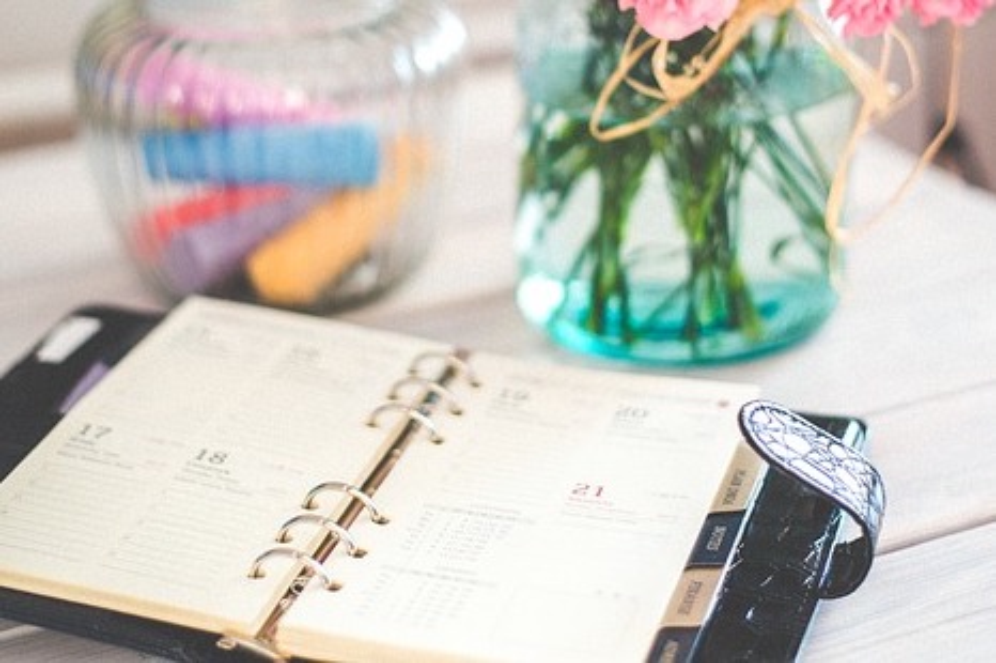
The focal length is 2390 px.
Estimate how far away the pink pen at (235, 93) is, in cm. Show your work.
Edge pixels: (149, 55), (337, 118)
Real size across the view ≈ 6.8 cm
Size in the image = √((337 − 149)² + (118 − 55)²) = 198 px
Depth = focal length × real size / size in the image = 2390 × 6.8 / 198 = 82.1 cm
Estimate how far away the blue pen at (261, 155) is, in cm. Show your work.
Edge pixels: (142, 155), (380, 155)
Real size across the view ≈ 8.2 cm
Size in the image = 380 − 142 = 238 px
Depth = focal length × real size / size in the image = 2390 × 8.2 / 238 = 82.3 cm
